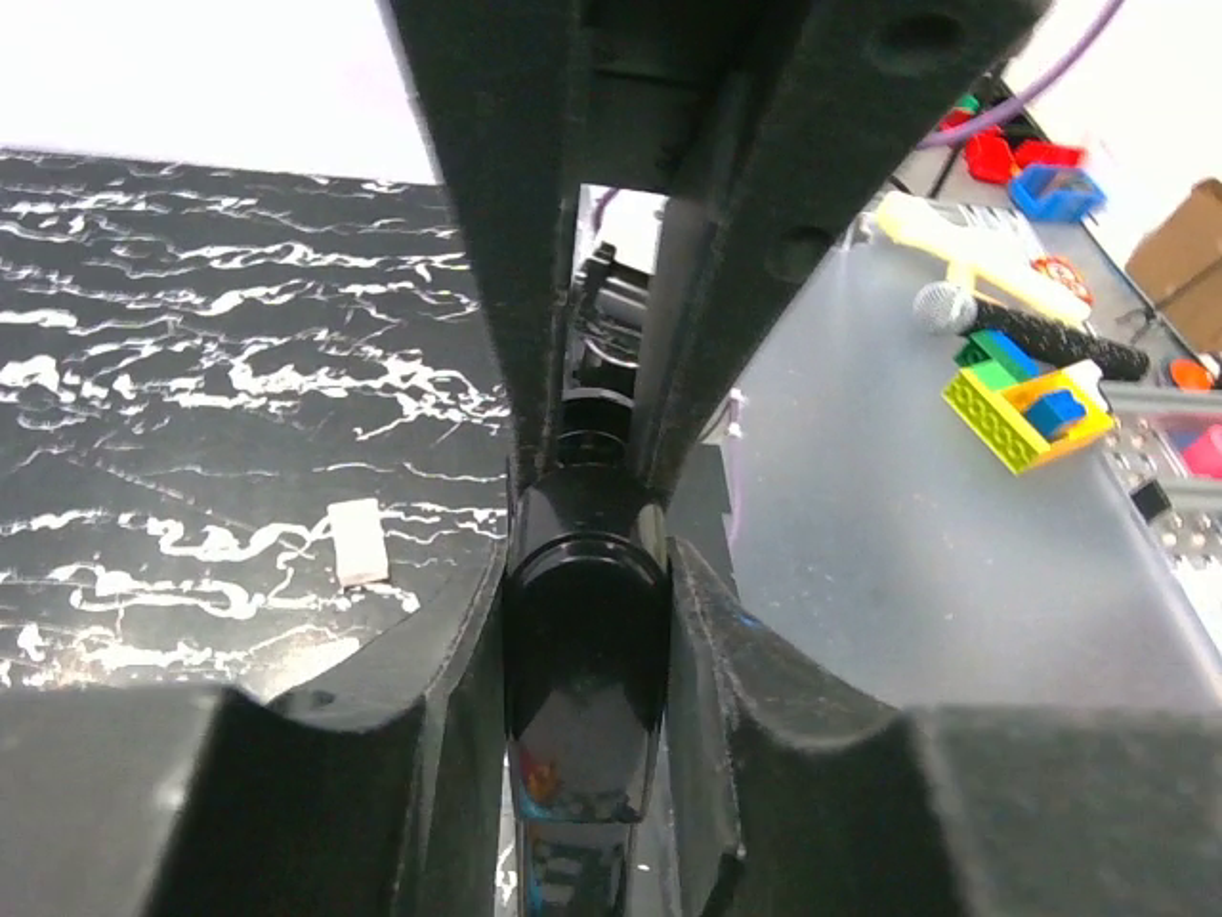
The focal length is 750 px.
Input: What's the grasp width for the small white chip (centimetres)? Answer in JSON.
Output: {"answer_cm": 3.0}
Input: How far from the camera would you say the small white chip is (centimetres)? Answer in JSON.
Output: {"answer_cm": 48.0}
